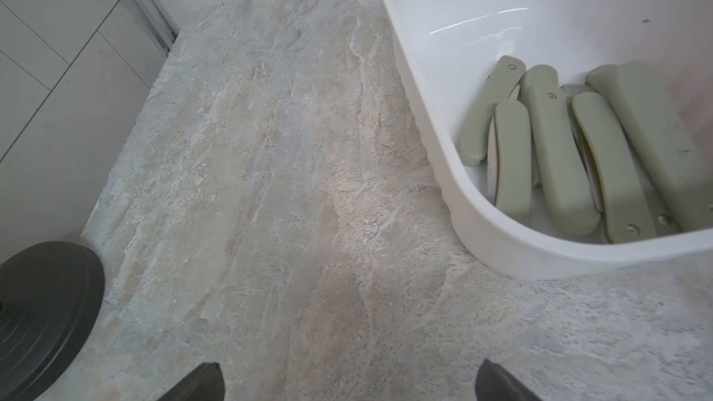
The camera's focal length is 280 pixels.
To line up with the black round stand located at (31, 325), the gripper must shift left.
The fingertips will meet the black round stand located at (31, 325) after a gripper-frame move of 21.1 cm left, 5.3 cm down and 6.9 cm forward.
